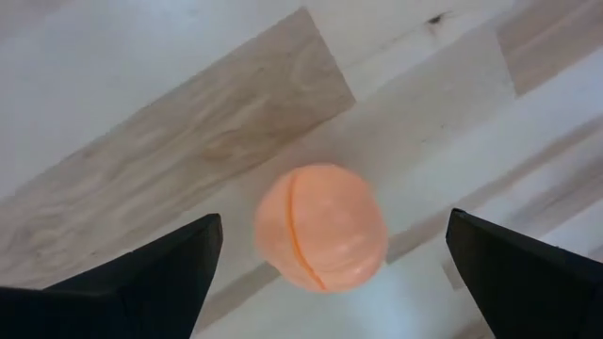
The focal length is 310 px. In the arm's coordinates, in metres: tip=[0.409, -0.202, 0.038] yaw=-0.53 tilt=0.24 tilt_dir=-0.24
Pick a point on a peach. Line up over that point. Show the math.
Peach: at (320, 227)
Going straight down, the gripper lands at: (332, 225)
Gap right in the picture: about -0.005 m
Gap up in the picture: about 0.001 m
Picture right, in the arm's axes = (cos(yaw), sin(yaw)) = (cos(-0.53), sin(-0.53)) = (0.863, -0.506)
Picture up, in the arm's axes = (-sin(yaw), cos(yaw)) = (0.506, 0.863)
Move = gap right * picture right + gap up * picture up = -0.005 * (0.863, -0.506) + 0.001 * (0.506, 0.863) = (-0.004, 0.003) m
Goal = tip + move = (0.409, -0.202) + (-0.004, 0.003) = (0.405, -0.199) m
Length of the move = sqrt((-0.004)^2 + 0.003^2) = 0.005 m
Lined up before moving (within 0.02 m)? 0.005 < 0.02, so yes
